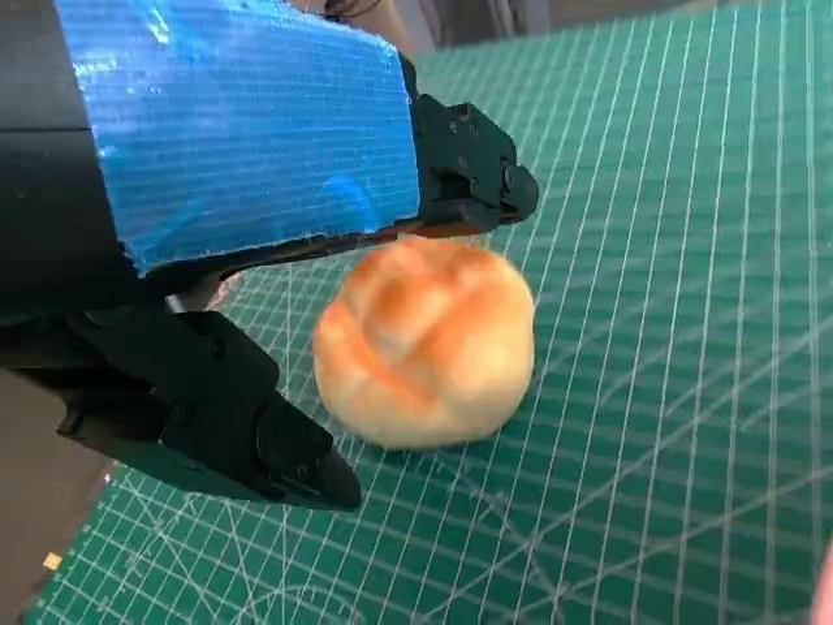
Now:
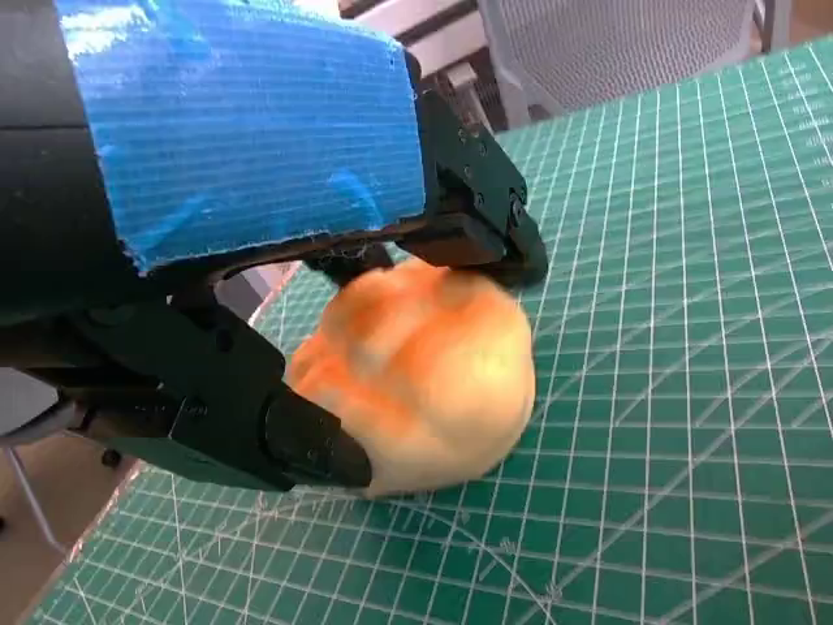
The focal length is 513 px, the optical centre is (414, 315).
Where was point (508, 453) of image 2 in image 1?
[507, 419]
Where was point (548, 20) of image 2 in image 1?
out of view
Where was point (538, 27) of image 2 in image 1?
out of view
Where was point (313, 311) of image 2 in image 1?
hidden
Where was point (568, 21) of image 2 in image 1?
out of view
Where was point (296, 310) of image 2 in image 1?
hidden
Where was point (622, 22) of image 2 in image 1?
out of view
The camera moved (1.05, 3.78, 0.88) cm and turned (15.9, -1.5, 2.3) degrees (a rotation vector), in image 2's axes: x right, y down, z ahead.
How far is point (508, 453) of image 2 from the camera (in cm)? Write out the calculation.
Same point in image 1: (507, 419)
Lens distortion: small
With the camera's turn undone = (507, 419) rotated by (-15.9, 1.5, -2.3) degrees = (539, 577)
Disparity in y = 577 - 453 = 124 px
Pixels from centre = 577 - 315 = 262 px
Depth = (focal length × move down - pixels from centre × move ahead) / disparity = (513 × 3.78 - 262 × 0.88) / 124 = (1939.14 - 230.56) / 124 = 1708.58 / 124 = 13.8 cm
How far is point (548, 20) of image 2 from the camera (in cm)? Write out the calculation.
Same point in image 1: out of view, so can't triangulate
Estimated depth ≈ 71.0 cm
